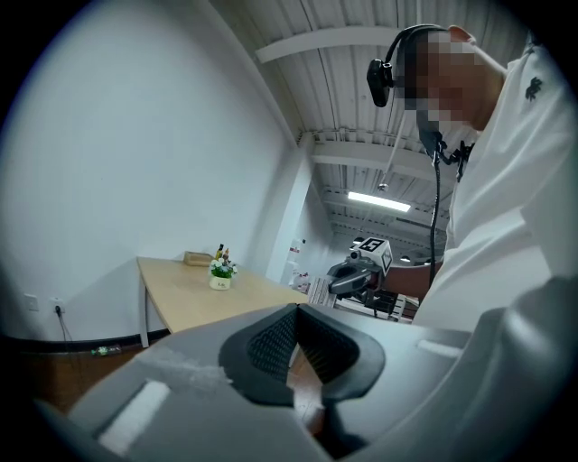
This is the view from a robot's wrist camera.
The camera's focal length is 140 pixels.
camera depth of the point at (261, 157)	1352 millimetres
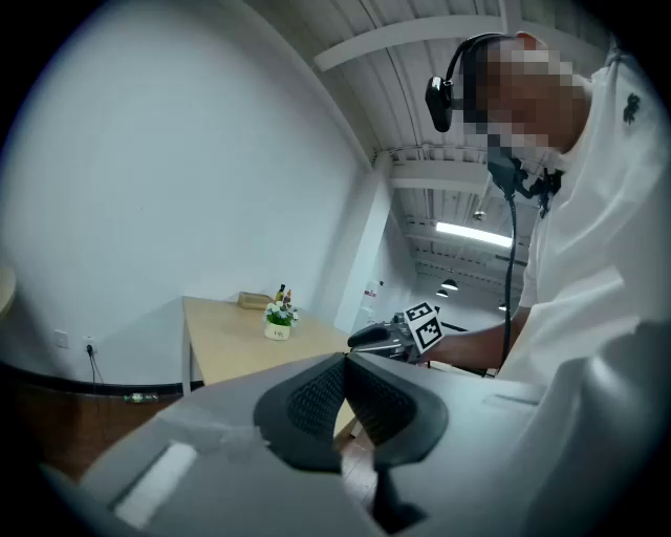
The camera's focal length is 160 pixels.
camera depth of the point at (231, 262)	889 millimetres
